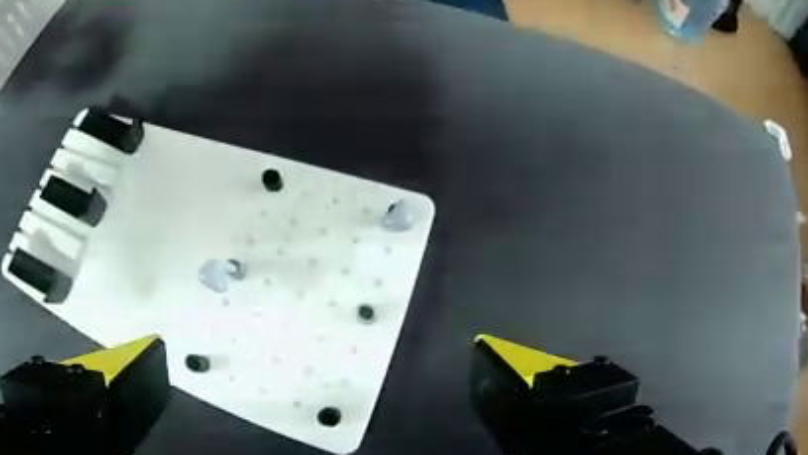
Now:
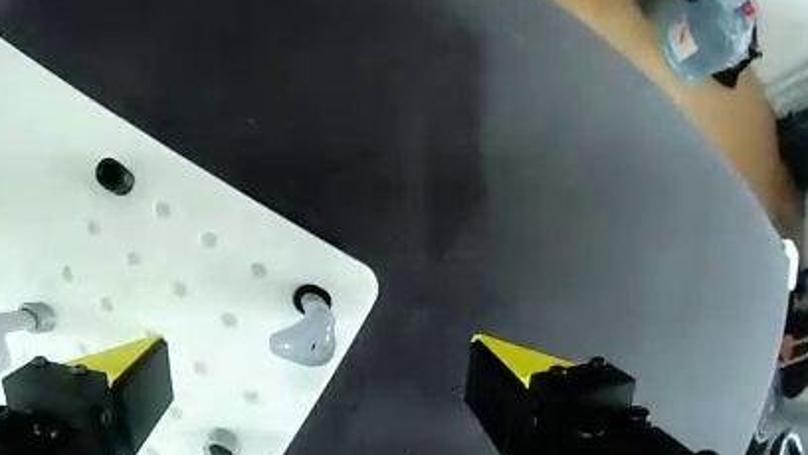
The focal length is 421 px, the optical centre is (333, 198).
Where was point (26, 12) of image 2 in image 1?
[171, 110]
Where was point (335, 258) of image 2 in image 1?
[406, 194]
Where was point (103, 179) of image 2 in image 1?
[267, 181]
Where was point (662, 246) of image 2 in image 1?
[629, 148]
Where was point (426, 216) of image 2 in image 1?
[453, 164]
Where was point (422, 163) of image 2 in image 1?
[442, 137]
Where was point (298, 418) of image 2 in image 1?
[408, 290]
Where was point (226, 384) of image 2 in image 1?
[361, 279]
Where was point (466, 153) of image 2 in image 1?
[467, 126]
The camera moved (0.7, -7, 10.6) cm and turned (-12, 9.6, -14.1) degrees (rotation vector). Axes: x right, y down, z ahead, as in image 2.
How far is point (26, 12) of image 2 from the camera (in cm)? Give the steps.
In image 1: (171, 110)
Lens distortion: too large to triangulate
Depth by eye ~ 15.3 cm
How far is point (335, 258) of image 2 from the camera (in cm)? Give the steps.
In image 1: (406, 194)
Lens distortion: small
With the camera's turn undone = (406, 194) rotated by (12, -9.6, 14.1) degrees = (346, 115)
Shift in y = 115 - 258 = -143 px
Pixels from centre = 115 - 198 = -83 px
Depth = (focal length * move down - pixels from centre * move ahead) / shift = (421 * (-7) - (-83) * 10.6) / (-143) = (-2947 - (-879.8)) / (-143) = -2067.2 / (-143) = 14.5 cm
